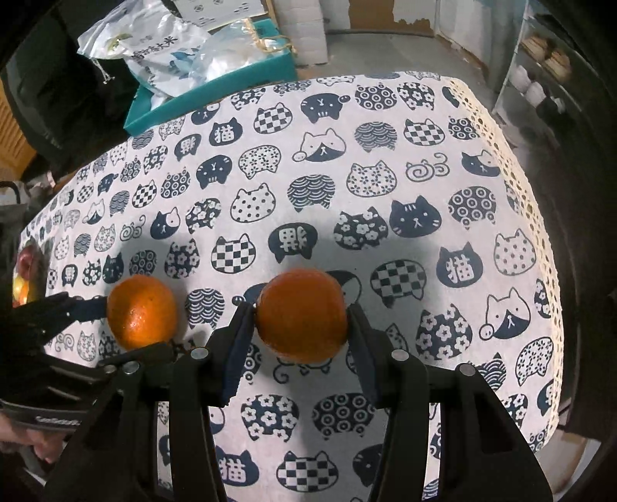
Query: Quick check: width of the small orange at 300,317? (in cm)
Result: 4.2 centimetres
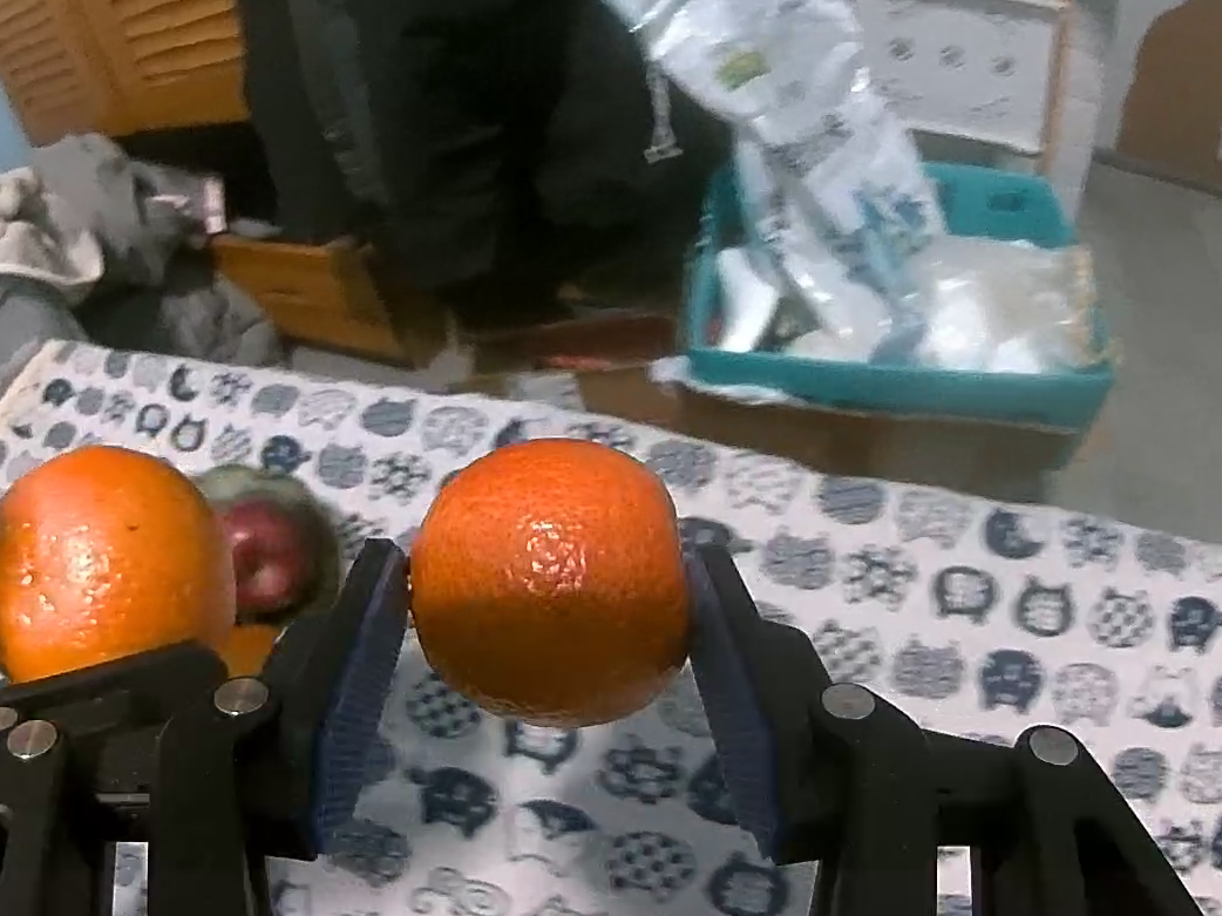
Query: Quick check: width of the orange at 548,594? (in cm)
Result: 4.2 centimetres
